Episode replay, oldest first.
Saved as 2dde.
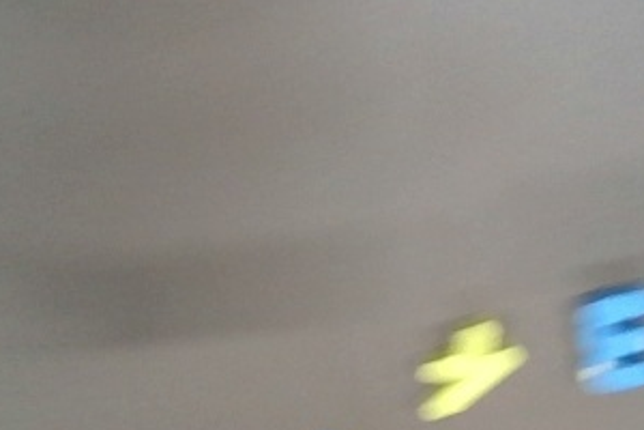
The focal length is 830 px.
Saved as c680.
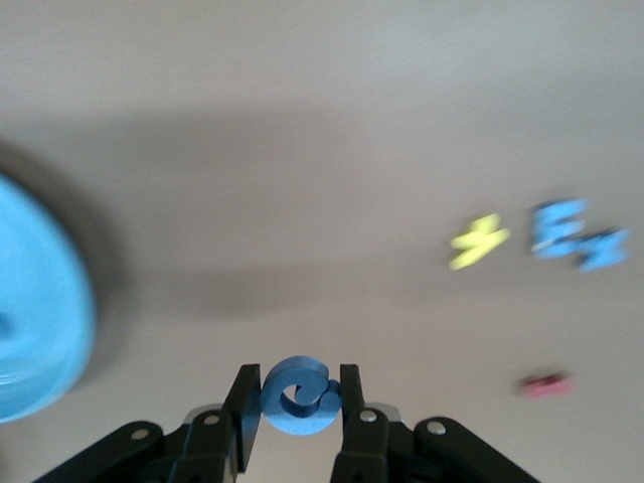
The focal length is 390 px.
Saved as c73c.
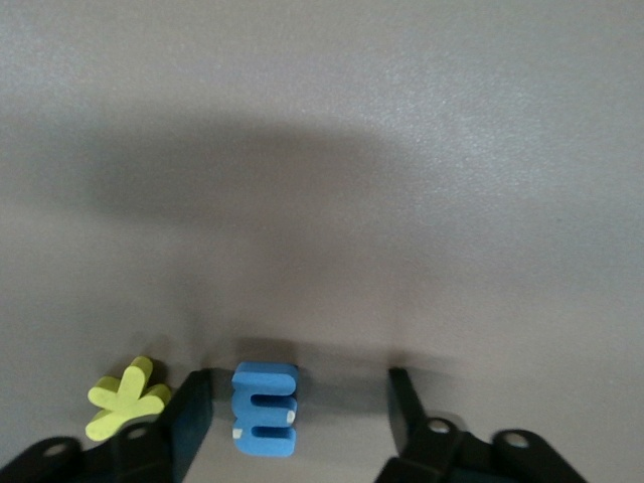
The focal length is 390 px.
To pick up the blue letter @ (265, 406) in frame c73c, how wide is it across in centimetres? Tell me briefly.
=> The width of the blue letter @ (265, 406) in frame c73c is 2.5 cm.
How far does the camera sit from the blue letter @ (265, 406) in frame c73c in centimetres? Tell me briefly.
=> The depth of the blue letter @ (265, 406) in frame c73c is 14.7 cm.
